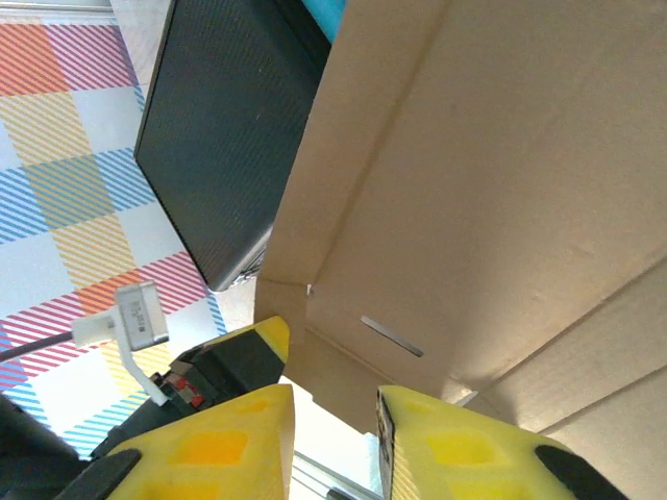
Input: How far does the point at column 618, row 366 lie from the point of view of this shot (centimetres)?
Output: 24.5 centimetres
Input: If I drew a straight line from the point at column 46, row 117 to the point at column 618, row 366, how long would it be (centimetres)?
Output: 67.4 centimetres
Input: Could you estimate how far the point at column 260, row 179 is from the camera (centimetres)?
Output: 33.2 centimetres
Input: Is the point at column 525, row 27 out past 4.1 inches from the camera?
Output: yes
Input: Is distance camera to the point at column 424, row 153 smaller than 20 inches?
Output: yes
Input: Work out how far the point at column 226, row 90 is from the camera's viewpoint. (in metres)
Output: 0.320 metres
